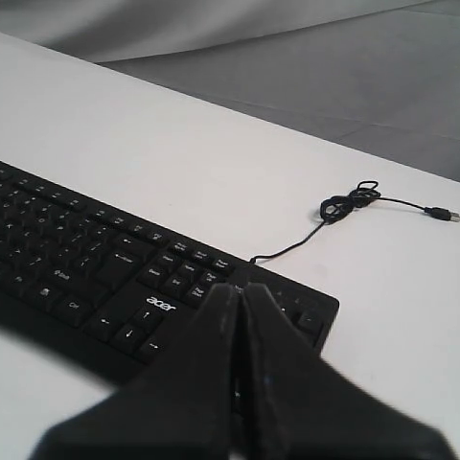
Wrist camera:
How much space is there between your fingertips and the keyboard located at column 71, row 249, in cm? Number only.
28.1

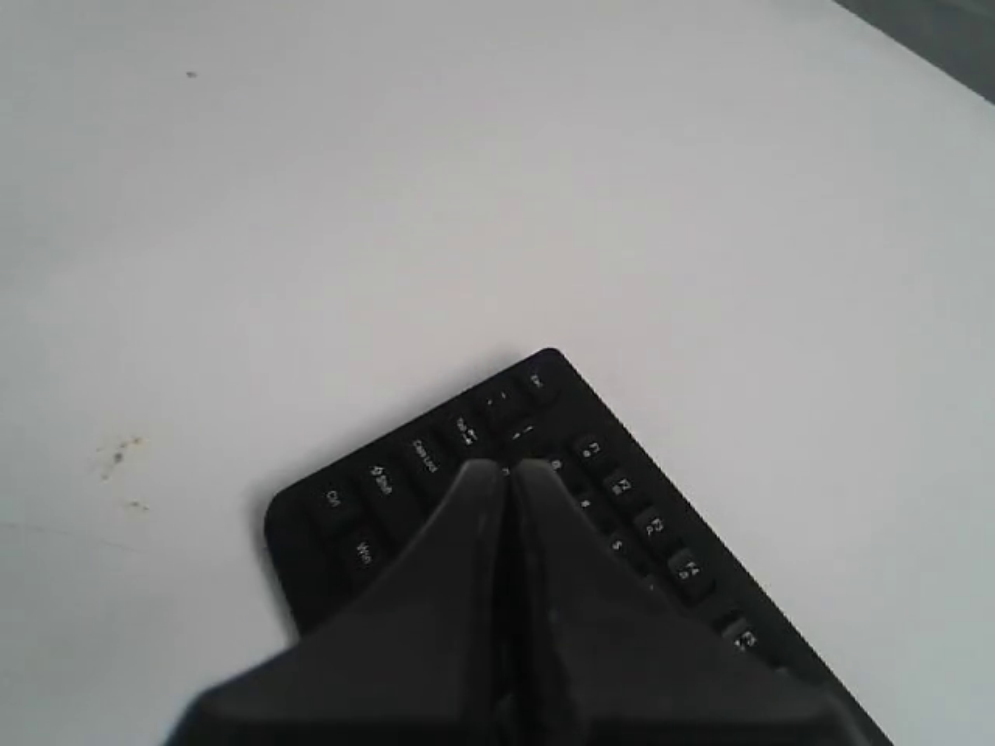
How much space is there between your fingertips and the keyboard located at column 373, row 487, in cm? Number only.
18.2

